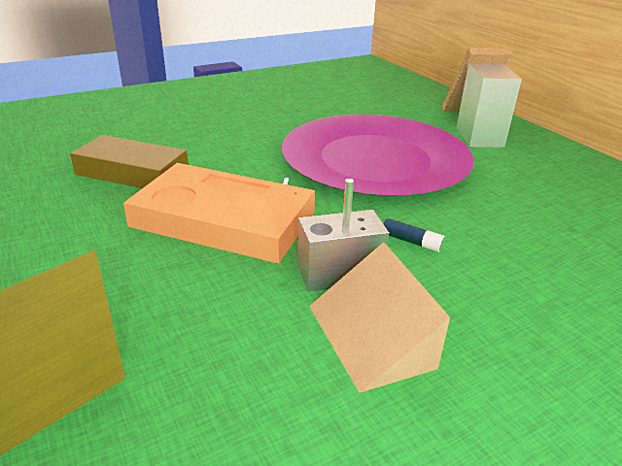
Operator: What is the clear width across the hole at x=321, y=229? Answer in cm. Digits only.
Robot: 2.1
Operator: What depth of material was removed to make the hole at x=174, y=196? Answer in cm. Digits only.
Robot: 0.4
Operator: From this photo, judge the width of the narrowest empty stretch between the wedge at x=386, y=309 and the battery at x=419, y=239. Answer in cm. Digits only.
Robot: 8.6
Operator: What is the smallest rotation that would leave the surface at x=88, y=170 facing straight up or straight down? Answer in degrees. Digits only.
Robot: 90
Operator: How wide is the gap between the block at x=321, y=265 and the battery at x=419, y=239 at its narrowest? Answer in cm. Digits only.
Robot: 4.2
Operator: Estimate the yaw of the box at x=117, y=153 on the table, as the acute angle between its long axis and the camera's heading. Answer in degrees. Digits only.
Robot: 73
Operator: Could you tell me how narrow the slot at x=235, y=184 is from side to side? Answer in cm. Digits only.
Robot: 2.3
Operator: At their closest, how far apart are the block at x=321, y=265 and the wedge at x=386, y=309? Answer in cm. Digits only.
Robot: 1.1
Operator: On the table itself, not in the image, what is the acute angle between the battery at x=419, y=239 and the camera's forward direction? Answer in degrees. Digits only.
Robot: 60
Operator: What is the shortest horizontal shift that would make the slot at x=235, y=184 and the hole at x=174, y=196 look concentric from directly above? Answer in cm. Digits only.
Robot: 7.0
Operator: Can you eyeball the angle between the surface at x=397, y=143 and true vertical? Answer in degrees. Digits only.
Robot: 89
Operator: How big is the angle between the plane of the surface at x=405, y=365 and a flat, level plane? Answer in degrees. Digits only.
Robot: 90
